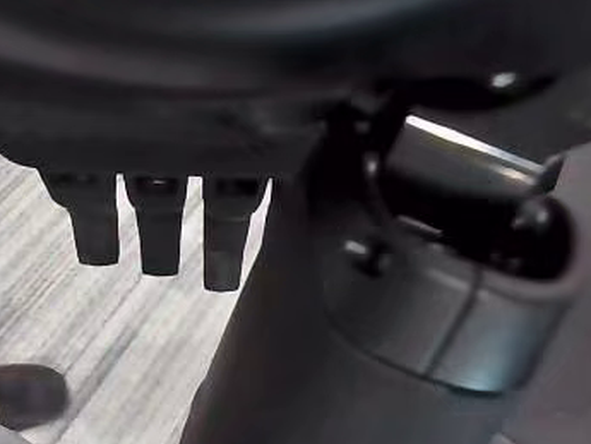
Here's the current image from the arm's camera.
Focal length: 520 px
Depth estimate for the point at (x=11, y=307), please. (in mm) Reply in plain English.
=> Along the camera's viewing axis, the point at (x=11, y=307) is 555 mm out.
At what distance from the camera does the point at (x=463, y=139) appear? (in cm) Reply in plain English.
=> The depth of the point at (x=463, y=139) is 6.3 cm.
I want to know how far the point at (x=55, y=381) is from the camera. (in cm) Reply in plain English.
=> Relative to the camera, the point at (x=55, y=381) sits at a depth of 53.6 cm.
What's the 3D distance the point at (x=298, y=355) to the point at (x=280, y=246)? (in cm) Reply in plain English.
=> Measured in 3D, the distance from the point at (x=298, y=355) to the point at (x=280, y=246) is 1.6 cm.
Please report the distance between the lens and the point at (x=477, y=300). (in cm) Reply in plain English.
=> Relative to the camera, the point at (x=477, y=300) sits at a depth of 6.3 cm.
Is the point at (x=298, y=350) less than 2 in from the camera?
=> No
